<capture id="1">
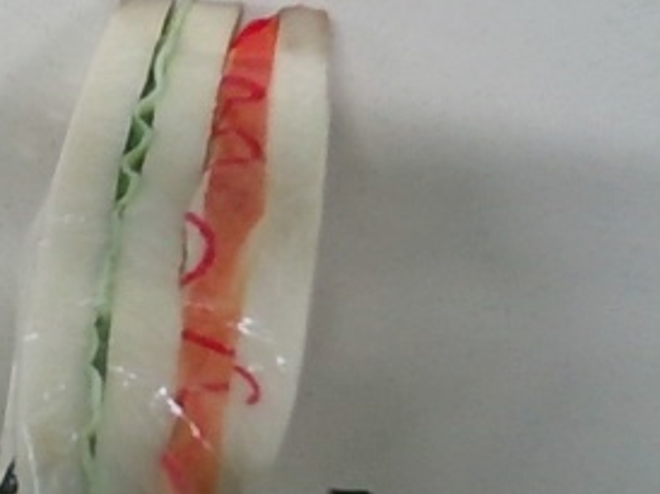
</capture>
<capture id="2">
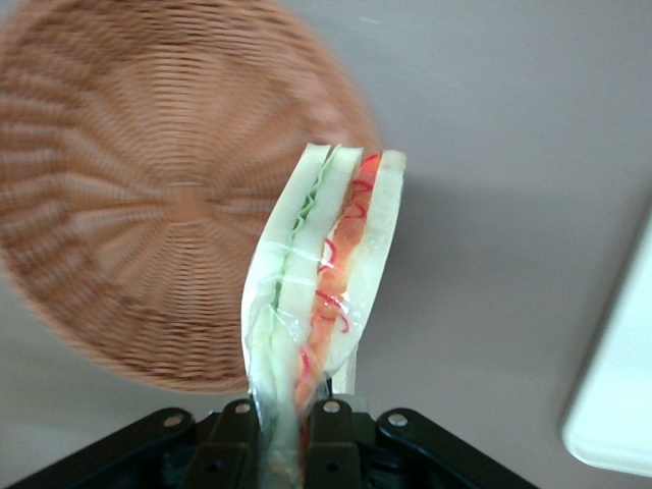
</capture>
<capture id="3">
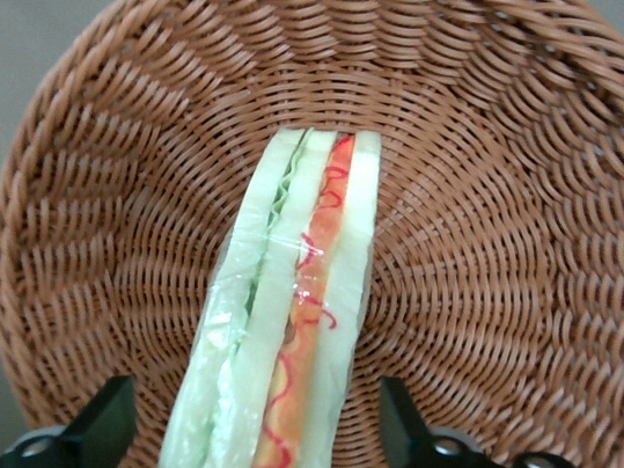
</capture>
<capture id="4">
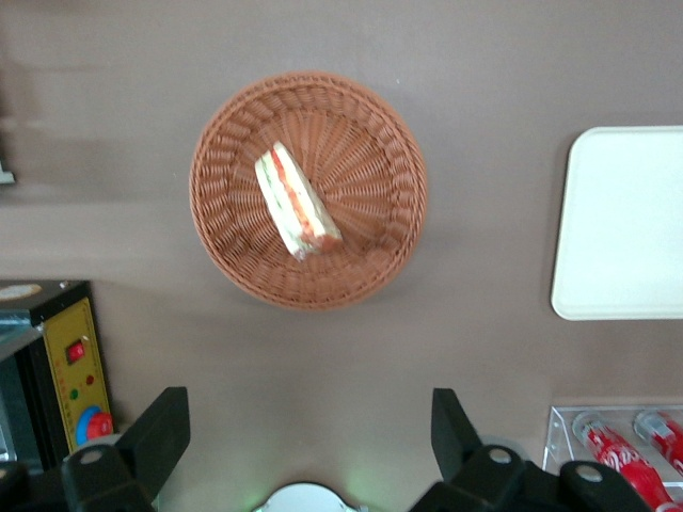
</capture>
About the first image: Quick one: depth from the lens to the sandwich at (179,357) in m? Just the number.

0.138

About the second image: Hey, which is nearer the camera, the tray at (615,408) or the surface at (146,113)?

surface at (146,113)

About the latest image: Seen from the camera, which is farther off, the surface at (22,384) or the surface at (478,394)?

surface at (478,394)

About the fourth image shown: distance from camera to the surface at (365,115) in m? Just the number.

0.501

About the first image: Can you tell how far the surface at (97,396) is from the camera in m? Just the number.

0.135

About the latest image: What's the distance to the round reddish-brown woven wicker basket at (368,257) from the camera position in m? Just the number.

0.564

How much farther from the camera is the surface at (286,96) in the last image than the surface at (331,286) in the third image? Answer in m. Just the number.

0.346

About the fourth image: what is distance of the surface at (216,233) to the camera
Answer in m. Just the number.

0.537

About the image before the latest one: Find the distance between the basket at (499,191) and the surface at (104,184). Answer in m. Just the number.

0.187

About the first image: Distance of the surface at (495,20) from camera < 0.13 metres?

no

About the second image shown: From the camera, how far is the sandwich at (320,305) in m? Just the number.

0.132

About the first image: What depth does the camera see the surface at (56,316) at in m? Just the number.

0.139

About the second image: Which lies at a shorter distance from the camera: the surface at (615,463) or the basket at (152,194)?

basket at (152,194)

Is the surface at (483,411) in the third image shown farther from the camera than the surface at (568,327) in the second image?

no

